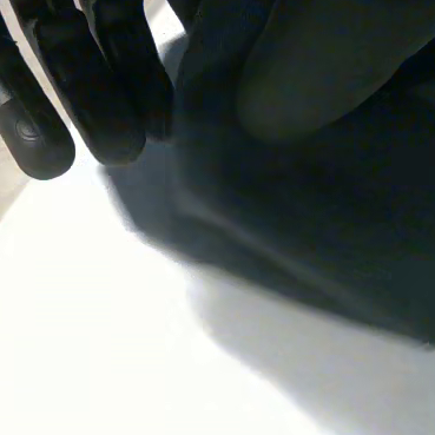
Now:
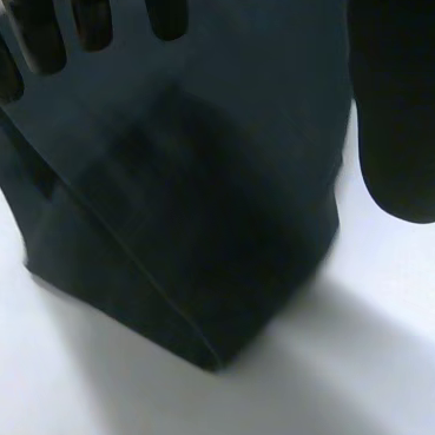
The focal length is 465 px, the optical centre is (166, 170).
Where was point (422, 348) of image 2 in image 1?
out of view
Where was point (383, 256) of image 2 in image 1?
out of view
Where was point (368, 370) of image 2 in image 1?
out of view
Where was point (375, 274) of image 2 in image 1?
out of view
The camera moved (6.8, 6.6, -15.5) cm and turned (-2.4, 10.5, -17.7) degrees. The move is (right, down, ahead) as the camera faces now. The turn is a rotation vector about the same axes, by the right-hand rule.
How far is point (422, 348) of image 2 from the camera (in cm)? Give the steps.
In image 1: out of view, so can't triangulate
Estimated depth: about 14.7 cm
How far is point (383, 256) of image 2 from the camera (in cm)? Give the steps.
In image 1: out of view, so can't triangulate
Estimated depth: about 17.5 cm
